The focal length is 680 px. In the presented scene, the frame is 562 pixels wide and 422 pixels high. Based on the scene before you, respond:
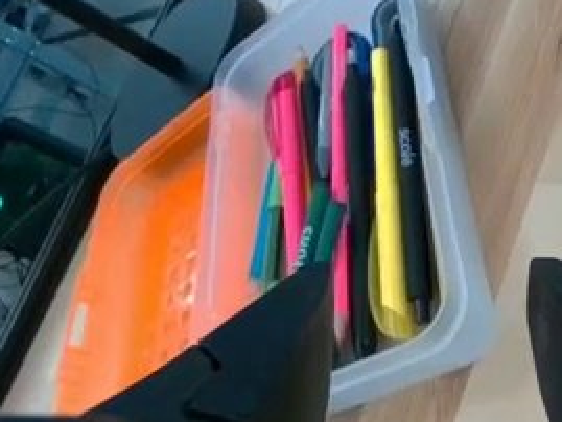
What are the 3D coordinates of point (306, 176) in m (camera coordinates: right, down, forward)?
(0.013, -0.016, 0.316)

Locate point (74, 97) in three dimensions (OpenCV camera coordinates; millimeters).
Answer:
(-959, -541, 3315)

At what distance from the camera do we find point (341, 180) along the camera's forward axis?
0.297 meters

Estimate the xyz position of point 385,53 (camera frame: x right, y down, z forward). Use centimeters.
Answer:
(4.9, -7.3, 30.7)

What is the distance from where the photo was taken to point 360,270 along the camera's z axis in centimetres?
27.3

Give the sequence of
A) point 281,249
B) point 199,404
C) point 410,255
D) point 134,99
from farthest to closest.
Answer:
1. point 134,99
2. point 281,249
3. point 410,255
4. point 199,404

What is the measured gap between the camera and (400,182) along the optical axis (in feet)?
0.896

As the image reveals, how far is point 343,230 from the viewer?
0.282 meters

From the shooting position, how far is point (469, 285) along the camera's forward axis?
0.706 ft

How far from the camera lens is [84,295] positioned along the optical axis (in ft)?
1.428

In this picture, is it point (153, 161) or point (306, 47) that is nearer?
point (306, 47)

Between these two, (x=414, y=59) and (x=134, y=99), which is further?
(x=134, y=99)

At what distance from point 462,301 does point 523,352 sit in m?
0.031

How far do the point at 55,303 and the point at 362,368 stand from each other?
1.251 ft

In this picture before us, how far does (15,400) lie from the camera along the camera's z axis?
20.74 inches

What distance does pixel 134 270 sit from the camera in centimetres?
44.8

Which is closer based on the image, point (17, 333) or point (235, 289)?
point (235, 289)

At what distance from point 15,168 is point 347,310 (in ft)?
9.238

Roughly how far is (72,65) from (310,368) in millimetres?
3427

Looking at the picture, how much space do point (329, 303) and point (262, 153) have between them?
0.285m

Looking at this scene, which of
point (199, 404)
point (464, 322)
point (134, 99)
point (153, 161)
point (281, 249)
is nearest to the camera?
point (199, 404)

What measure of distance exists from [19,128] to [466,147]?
2.807 m

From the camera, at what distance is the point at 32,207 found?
2.932m
